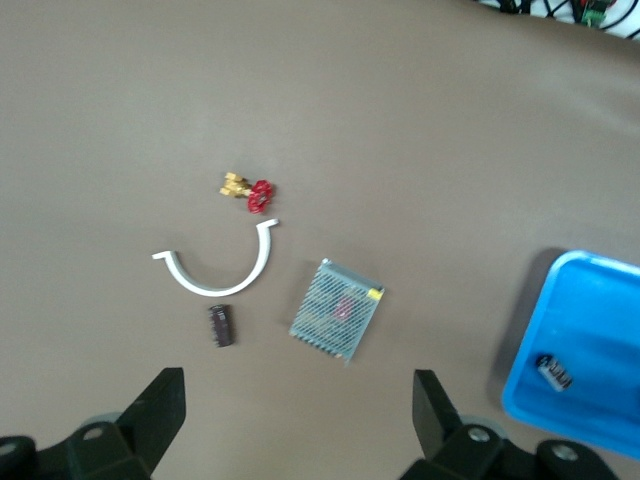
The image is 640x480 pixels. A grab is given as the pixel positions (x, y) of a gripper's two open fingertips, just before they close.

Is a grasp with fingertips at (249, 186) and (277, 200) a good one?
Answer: Yes

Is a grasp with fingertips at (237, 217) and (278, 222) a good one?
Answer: No

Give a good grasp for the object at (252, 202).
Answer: [[248, 221], [277, 173]]

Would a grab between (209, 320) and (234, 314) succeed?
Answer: Yes

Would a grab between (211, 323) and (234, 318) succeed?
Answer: Yes

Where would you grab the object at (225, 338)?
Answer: [[210, 326], [236, 321]]

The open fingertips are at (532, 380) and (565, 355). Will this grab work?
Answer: Yes

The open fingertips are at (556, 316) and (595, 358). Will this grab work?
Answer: No

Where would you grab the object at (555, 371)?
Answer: [[535, 378], [563, 359]]

